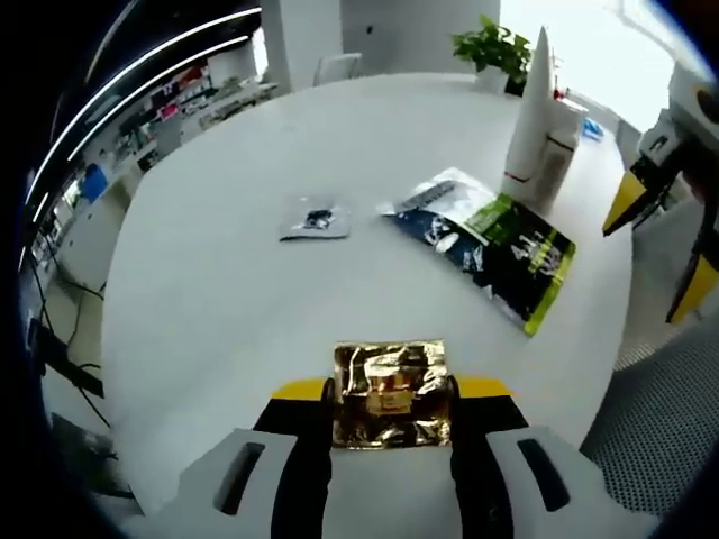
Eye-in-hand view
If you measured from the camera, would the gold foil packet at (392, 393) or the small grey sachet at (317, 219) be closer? The gold foil packet.
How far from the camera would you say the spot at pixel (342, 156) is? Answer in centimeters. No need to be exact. About 27 cm.
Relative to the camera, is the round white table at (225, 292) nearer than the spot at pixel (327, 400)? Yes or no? No.
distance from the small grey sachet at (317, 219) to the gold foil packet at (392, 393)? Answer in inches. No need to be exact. About 6 in.
